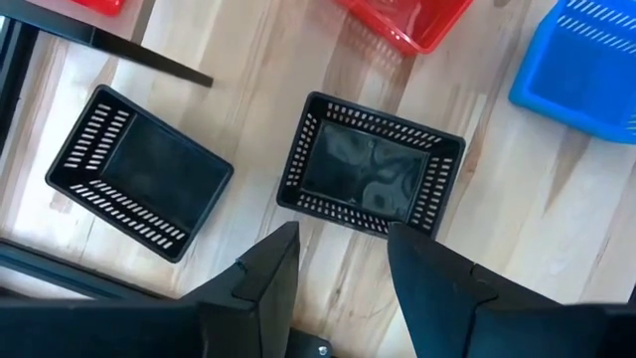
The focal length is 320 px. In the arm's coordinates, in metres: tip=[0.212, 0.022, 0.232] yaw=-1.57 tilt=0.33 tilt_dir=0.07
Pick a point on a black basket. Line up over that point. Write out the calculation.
Black basket: at (370, 174)
Going straight down, the gripper lands at: (335, 195)
Error right in the image ≈ 0.038 m
Error up in the image ≈ 0.023 m
Image right, in the arm's axes = (cos(yaw), sin(yaw)) = (cos(-1.57), sin(-1.57)) = (0.001, -1.000)
Image up, in the arm's axes = (-sin(yaw), cos(yaw)) = (1.000, 0.001)
Move = error right × image right + error up × image up = 0.038 × (0.001, -1.000) + 0.023 × (1.000, 0.001) = (0.023, -0.038) m
Goal = tip + move = (0.212, 0.022) + (0.023, -0.038) = (0.235, -0.016) m
Length of the move = √(0.023² + (-0.038)²) = 0.044 m
Already lined up (within 0.02 m)? 0.044 ≥ 0.02, so no
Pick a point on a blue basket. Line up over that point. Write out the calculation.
Blue basket: at (574, 83)
Going straight down, the gripper lands at: (335, 195)
Error right in the image ≈ 0.263 m
Error up in the image ≈ 0.124 m
Image right, in the arm's axes = (cos(yaw), sin(yaw)) = (cos(-1.57), sin(-1.57)) = (0.001, -1.000)
Image up, in the arm's axes = (-sin(yaw), cos(yaw)) = (1.000, 0.001)
Move = error right × image right + error up × image up = 0.263 × (0.001, -1.000) + 0.124 × (1.000, 0.001) = (0.124, -0.263) m
Goal = tip + move = (0.212, 0.022) + (0.124, -0.263) = (0.336, -0.241) m
Length of the move = √(0.124² + (-0.263)²) = 0.291 m
Already lined up (within 0.02 m)? 0.291 ≥ 0.02, so no
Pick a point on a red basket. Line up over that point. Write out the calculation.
Red basket: at (413, 23)
Going straight down, the gripper lands at: (335, 195)
Error right in the image ≈ 0.086 m
Error up in the image ≈ 0.190 m
Image right, in the arm's axes = (cos(yaw), sin(yaw)) = (cos(-1.57), sin(-1.57)) = (0.001, -1.000)
Image up, in the arm's axes = (-sin(yaw), cos(yaw)) = (1.000, 0.001)
Move = error right × image right + error up × image up = 0.086 × (0.001, -1.000) + 0.190 × (1.000, 0.001) = (0.190, -0.086) m
Goal = tip + move = (0.212, 0.022) + (0.190, -0.086) = (0.402, -0.064) m
Length of the move = √(0.190² + (-0.086)²) = 0.209 m
Already lined up (within 0.02 m)? 0.209 ≥ 0.02, so no
